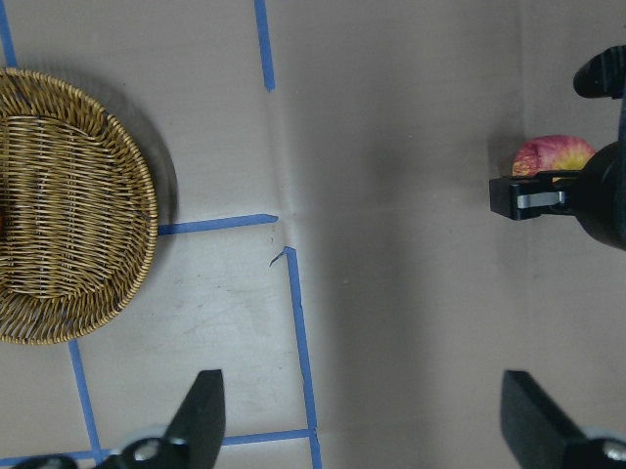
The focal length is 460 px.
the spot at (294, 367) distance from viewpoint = 47.8 centimeters
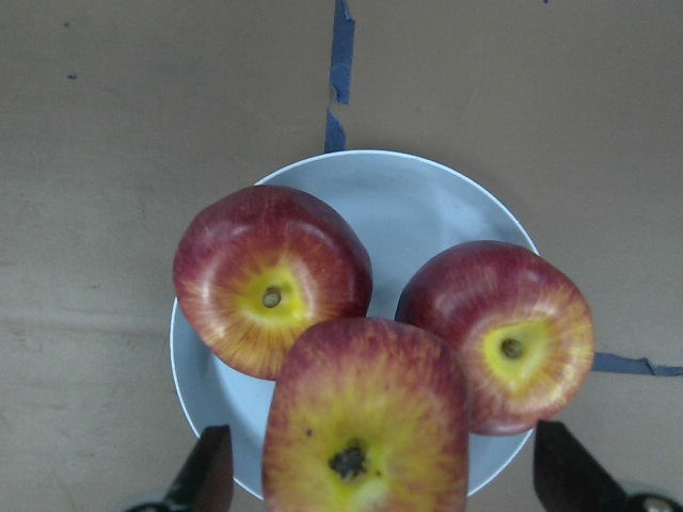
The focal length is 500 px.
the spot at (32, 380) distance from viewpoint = 25.2 centimeters
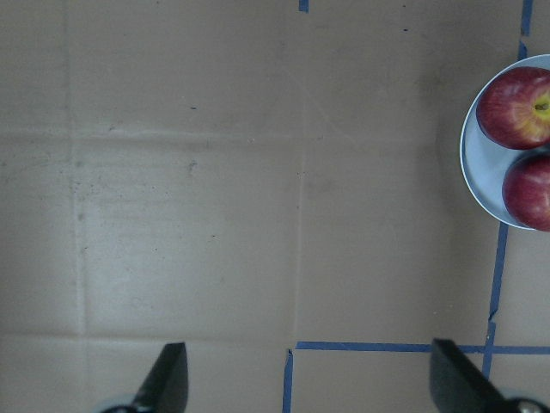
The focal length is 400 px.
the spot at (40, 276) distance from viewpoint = 45.1 centimeters
